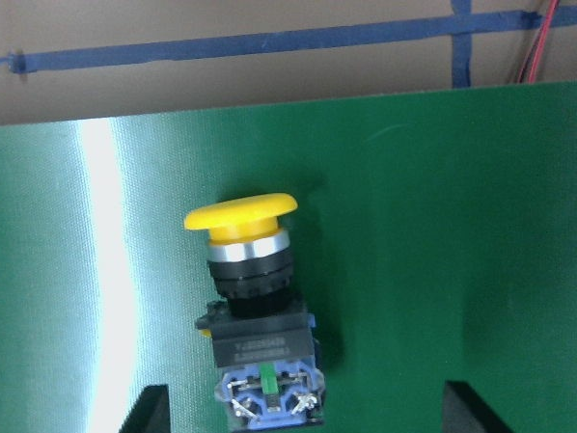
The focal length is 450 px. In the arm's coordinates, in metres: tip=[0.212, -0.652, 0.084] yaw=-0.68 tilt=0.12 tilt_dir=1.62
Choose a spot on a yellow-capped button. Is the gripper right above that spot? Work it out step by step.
Yellow-capped button: at (245, 219)
Spot straight below the gripper: (303, 392)
Gap right in the picture ≈ -0.018 m
Gap up in the picture ≈ 0.063 m
Picture right, in the arm's axes = (cos(yaw), sin(yaw)) = (cos(-0.68), sin(-0.68)) = (0.778, -0.629)
Picture up, in the arm's axes = (-sin(yaw), cos(yaw)) = (0.629, 0.778)
Move = gap right × picture right + gap up × picture up = -0.018 × (0.778, -0.629) + 0.063 × (0.629, 0.778) = (0.026, 0.060) m
Goal = tip + move = (0.212, -0.652) + (0.026, 0.060) = (0.238, -0.592) m
Length of the move = √(0.026² + 0.060²) = 0.065 m
Lined up (within 0.02 m)? 0.065 ≥ 0.02, so no
